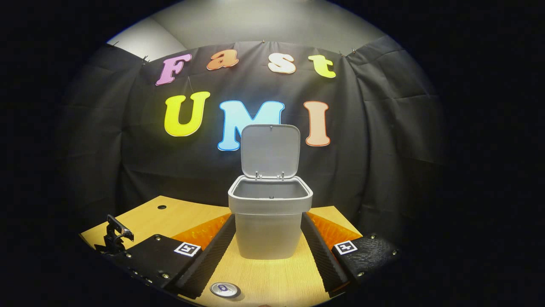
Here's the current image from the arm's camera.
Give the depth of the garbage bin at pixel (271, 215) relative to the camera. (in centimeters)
26.7 cm
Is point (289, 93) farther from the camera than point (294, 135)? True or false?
true
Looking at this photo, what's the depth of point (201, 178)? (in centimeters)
66.7 cm
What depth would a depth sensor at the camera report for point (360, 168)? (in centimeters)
75.7 cm
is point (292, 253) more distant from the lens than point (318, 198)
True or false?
false
